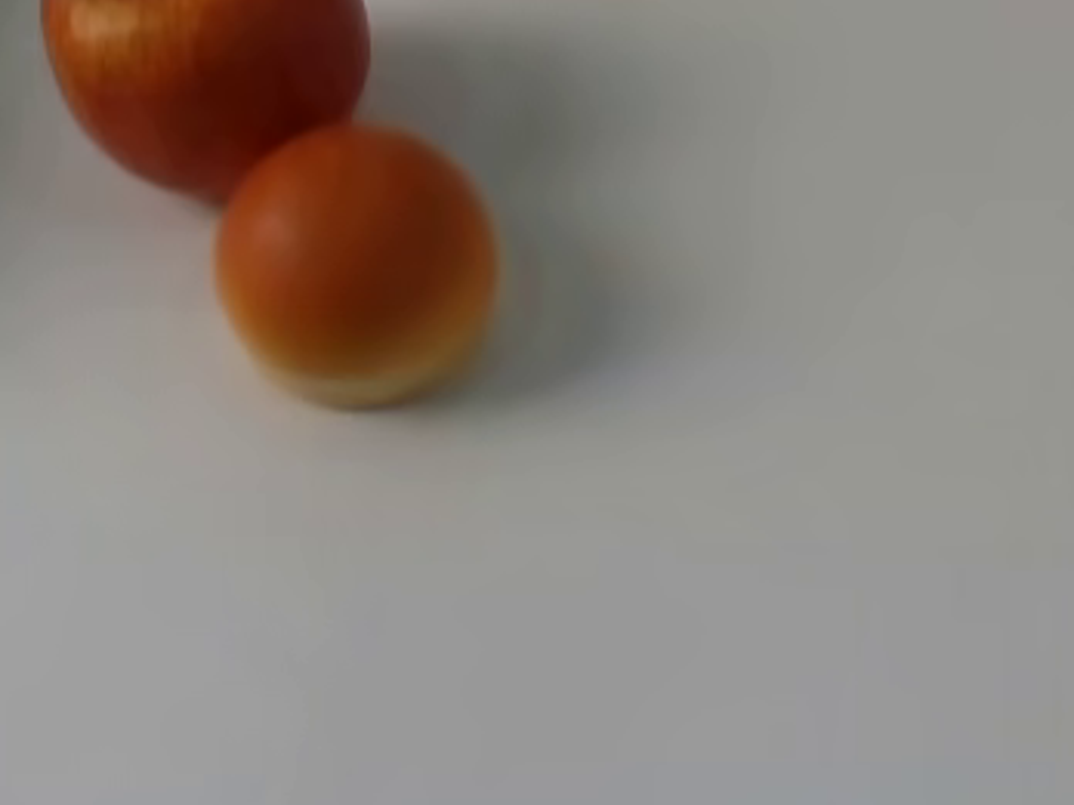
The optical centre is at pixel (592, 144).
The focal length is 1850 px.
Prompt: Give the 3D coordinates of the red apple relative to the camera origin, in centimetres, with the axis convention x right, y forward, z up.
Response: (-9.0, 43.4, 2.6)

